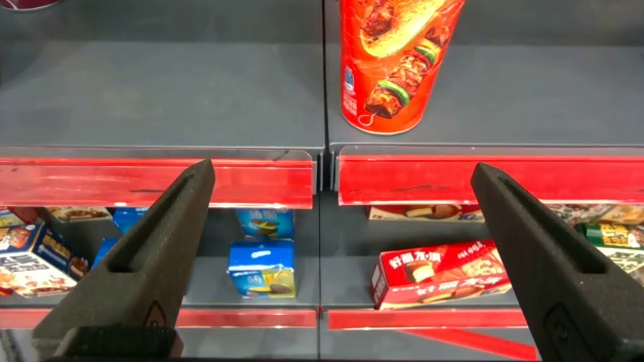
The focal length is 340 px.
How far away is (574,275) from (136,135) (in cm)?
26.8

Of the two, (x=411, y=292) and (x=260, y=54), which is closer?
(x=260, y=54)

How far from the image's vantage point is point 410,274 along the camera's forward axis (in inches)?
18.97

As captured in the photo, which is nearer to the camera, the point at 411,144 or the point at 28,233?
the point at 411,144

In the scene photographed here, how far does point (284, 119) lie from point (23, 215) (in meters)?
0.507

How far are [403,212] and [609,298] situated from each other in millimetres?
560

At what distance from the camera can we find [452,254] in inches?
19.41

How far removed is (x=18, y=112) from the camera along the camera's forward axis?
0.874 ft

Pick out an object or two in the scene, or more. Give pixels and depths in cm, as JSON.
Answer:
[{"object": "red can", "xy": [400, 59], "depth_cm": 20.0}]

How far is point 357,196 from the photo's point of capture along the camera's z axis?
9.79 inches

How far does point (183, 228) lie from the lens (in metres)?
0.095

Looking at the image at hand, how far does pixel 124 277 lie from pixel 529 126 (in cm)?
27.1

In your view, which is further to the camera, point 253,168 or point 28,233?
point 28,233

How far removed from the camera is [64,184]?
24.6 cm

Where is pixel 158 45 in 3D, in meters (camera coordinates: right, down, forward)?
(-0.156, -0.129, 0.318)

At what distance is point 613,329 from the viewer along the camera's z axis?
0.064 m

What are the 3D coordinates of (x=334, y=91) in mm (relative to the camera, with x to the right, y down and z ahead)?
(10, -73, 273)

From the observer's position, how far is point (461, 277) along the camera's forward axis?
0.481 meters
